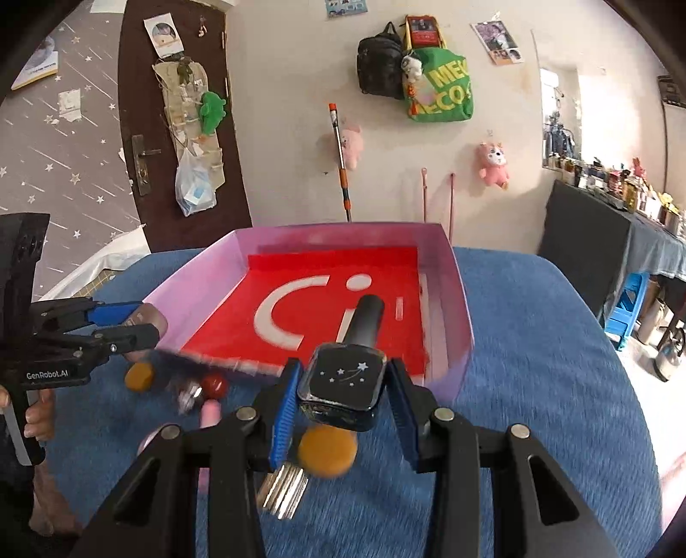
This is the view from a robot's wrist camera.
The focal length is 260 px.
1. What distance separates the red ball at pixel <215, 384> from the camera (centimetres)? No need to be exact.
Around 20 cm.
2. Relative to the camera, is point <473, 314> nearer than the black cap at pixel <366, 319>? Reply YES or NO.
NO
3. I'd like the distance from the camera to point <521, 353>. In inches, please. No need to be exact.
Roughly 8 in from the viewpoint.
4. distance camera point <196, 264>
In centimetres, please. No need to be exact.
Estimated at 31 cm.
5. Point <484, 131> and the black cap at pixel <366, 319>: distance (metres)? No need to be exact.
Roughly 1.41 m in a straight line.
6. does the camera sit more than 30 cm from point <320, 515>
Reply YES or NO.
NO
